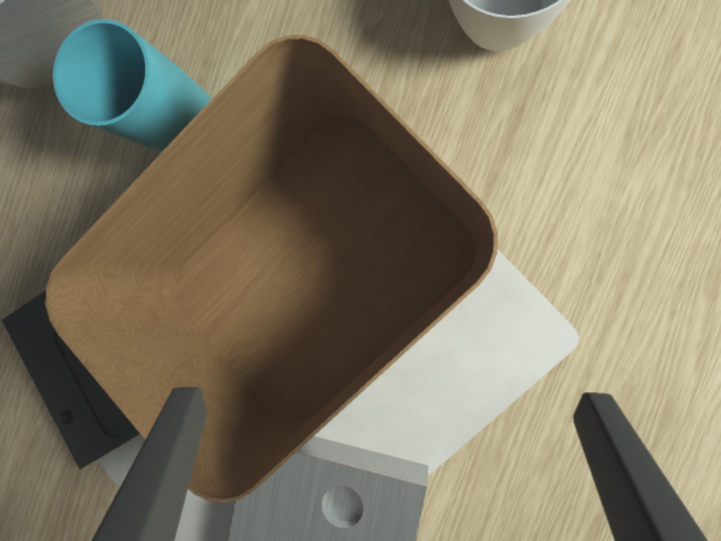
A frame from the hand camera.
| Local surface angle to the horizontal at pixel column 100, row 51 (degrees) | 90 |
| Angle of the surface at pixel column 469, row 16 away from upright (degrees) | 5 |
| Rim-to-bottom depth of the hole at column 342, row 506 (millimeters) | 9 |
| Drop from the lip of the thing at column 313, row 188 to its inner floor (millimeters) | 118 |
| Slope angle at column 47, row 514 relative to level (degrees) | 0 |
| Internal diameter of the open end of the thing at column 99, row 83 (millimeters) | 52 |
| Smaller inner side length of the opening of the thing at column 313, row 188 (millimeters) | 138 |
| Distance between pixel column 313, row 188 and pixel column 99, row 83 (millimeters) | 143 |
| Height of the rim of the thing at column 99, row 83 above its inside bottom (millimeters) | 85 |
